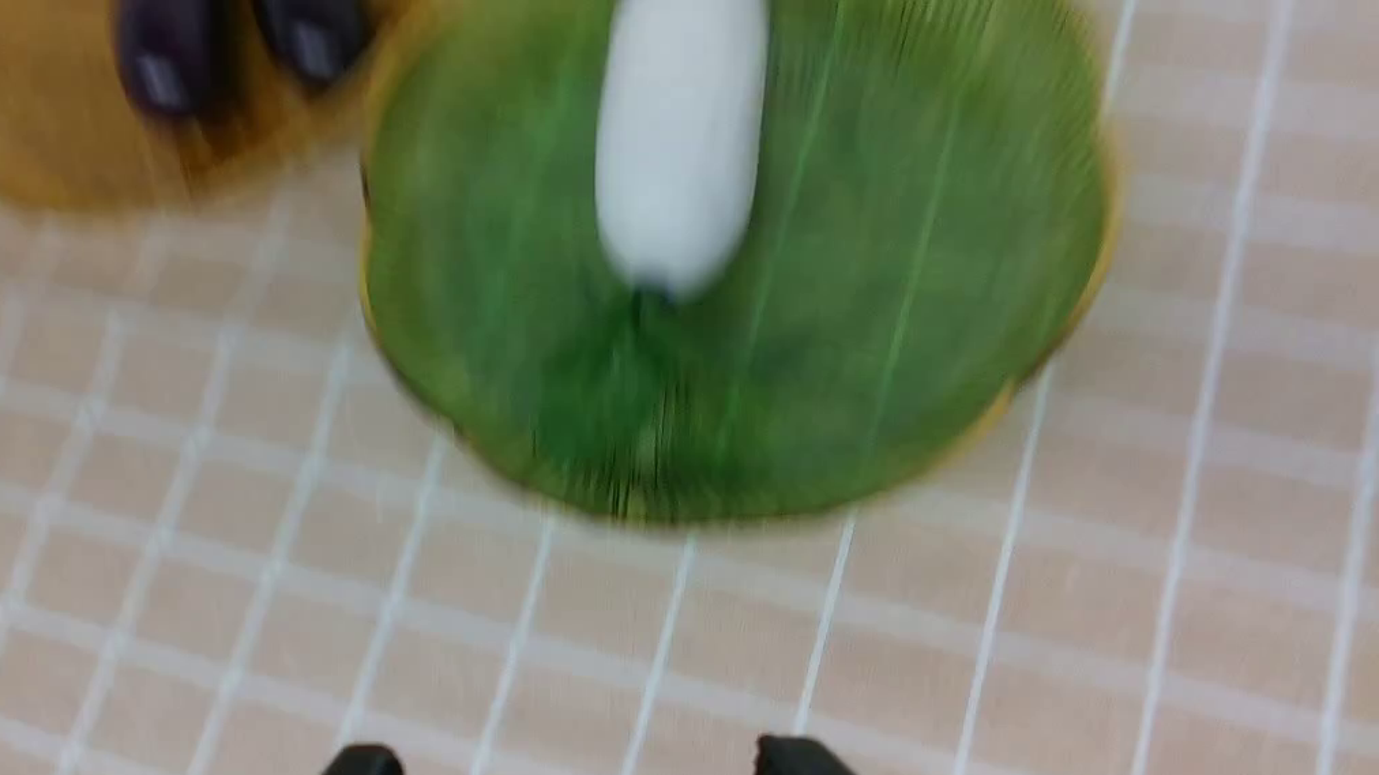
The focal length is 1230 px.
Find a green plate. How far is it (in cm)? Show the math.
Pixel: (752, 403)
Edge pixels: (364, 262), (1105, 262)
Apparent size = 1105 - 364 = 741 px
Physical size ~ 22.7 cm
Depth = focal length * physical size / apparent size = 1230 * 22.7 / 741 = 37.7 cm
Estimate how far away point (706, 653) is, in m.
0.386
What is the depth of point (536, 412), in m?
0.403
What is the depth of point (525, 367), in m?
0.413
